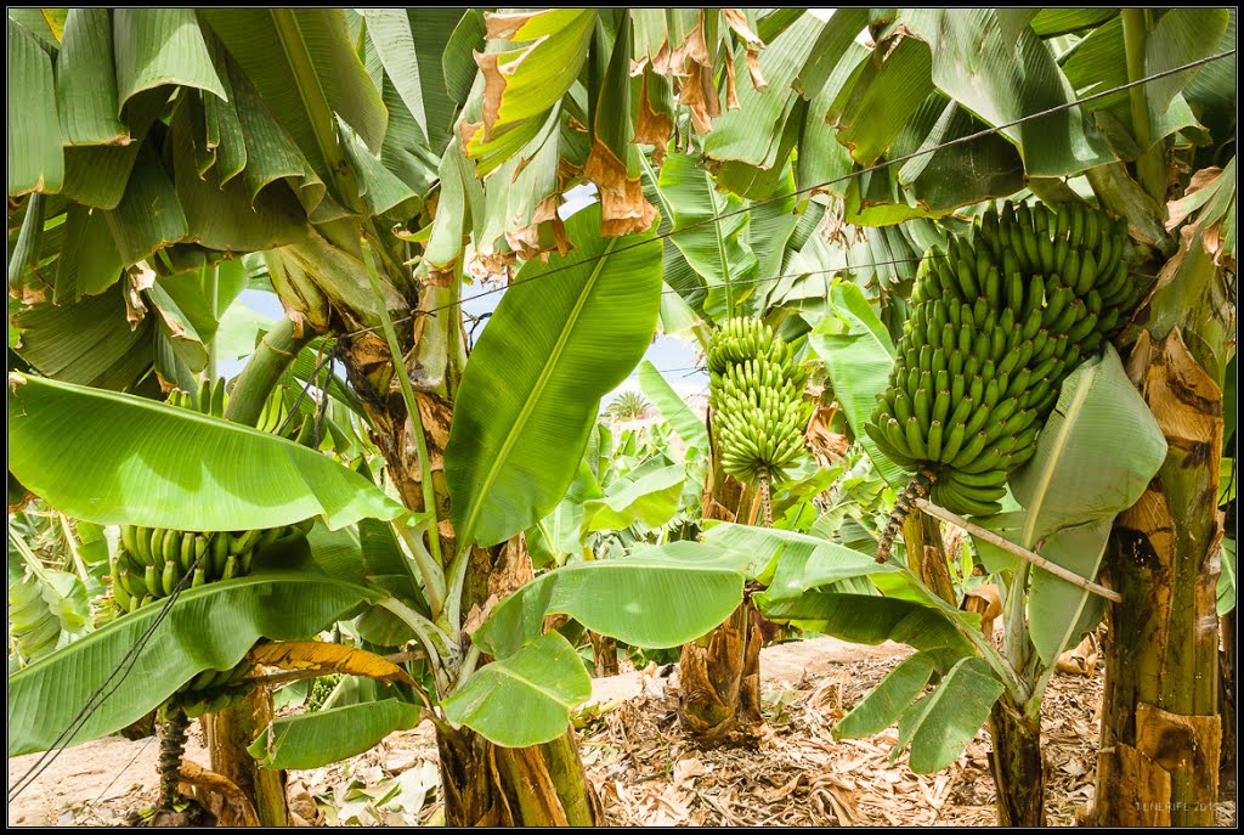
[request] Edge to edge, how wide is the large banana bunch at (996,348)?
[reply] about 0.48 m
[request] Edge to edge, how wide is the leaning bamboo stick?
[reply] about 0.02 m
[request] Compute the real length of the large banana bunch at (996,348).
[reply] about 1.11 m
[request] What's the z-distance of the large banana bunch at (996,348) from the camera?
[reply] about 2.17 m
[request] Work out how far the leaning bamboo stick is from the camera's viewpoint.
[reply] about 2.23 m
